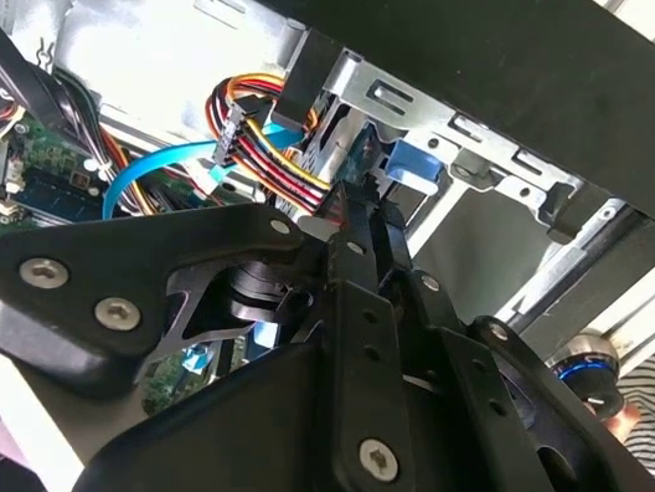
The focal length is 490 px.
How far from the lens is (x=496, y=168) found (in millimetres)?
159

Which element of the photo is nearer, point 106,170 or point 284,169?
point 284,169

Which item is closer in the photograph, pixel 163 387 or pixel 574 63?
pixel 574 63

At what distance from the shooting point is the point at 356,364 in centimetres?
7.8

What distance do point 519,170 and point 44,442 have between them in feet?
0.426

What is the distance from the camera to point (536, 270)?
169mm

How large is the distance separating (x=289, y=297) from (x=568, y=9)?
9.1cm

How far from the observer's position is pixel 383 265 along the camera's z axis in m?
0.134

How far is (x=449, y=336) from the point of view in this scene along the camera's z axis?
100 mm

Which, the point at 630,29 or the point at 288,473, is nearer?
the point at 288,473

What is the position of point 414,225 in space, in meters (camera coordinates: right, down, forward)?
(0.030, -0.007, 0.171)

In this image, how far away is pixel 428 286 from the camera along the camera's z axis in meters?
0.124

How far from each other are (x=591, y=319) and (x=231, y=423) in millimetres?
147

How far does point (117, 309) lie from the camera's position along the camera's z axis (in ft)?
0.235

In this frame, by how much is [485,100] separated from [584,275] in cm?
7.3

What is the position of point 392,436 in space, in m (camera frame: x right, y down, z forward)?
(0.009, 0.026, 0.068)

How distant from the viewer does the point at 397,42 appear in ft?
0.377

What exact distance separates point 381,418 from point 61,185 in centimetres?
30.0

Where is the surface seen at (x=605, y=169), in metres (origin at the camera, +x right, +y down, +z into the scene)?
(0.077, -0.021, 0.135)

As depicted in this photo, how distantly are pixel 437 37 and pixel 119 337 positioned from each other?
9.4 cm

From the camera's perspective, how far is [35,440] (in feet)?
0.215

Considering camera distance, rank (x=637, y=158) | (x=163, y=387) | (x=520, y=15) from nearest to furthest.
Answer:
1. (x=520, y=15)
2. (x=637, y=158)
3. (x=163, y=387)

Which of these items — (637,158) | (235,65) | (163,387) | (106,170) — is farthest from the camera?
(163,387)
